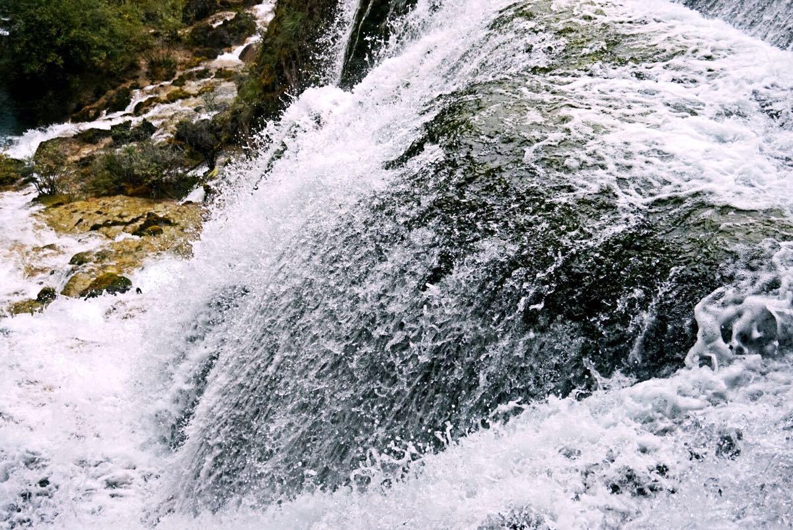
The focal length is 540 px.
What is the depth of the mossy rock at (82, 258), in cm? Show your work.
Endpoints: (69, 261), (92, 255)
Physical size ≈ 35.9 cm
Apparent size = √((92 - 69)² + (261 - 255)²) = 24 px
Depth = focal length × physical size / apparent size = 540 × 35.9 / 24 = 807.8 cm
